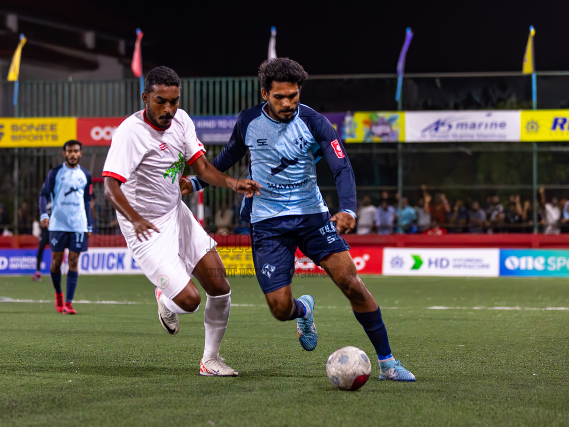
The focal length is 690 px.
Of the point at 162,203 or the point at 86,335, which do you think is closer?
the point at 162,203

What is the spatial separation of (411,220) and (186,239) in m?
15.7

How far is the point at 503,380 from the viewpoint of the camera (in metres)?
4.93

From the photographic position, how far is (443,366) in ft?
18.0

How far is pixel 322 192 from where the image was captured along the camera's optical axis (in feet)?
68.0

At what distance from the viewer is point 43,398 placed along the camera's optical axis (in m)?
4.30

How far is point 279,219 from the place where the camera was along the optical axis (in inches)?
200

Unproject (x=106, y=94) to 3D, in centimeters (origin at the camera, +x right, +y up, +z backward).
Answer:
(-566, 380, -2194)

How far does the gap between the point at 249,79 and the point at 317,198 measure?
1670cm

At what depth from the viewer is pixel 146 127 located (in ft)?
16.7

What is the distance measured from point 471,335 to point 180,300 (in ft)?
12.0

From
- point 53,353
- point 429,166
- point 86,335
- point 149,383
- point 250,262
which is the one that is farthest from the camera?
point 429,166

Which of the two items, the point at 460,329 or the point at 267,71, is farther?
the point at 460,329

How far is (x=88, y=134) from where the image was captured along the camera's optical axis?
68.9 feet

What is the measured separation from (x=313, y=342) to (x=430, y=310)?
4.92 metres

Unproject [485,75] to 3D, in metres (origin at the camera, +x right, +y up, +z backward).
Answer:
(5.85, 4.03, -20.33)

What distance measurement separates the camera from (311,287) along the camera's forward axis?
14.5 metres

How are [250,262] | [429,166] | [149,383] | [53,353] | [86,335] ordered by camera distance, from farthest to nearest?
[429,166] → [250,262] → [86,335] → [53,353] → [149,383]

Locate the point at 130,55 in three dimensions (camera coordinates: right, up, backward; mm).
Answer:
(-8606, 8828, -38615)

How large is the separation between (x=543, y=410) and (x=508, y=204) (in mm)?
16986

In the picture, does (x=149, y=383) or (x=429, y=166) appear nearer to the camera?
(x=149, y=383)

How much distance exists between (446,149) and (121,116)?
10020 mm

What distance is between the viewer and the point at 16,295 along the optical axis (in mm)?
12552
